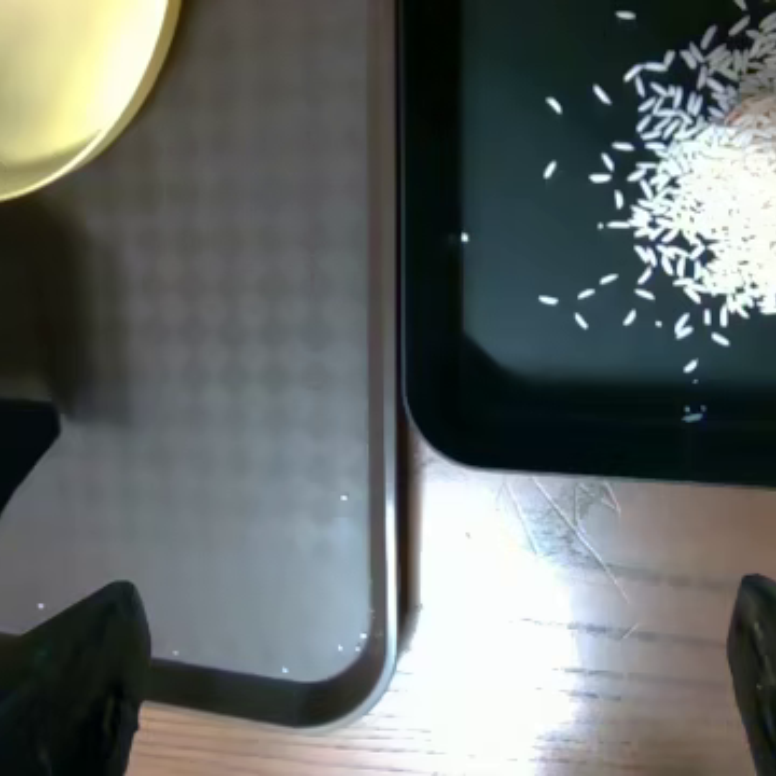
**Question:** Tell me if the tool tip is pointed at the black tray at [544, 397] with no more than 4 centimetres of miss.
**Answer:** No

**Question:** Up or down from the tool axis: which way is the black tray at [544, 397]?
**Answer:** Down

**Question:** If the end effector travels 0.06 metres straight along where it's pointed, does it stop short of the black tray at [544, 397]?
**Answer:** Yes

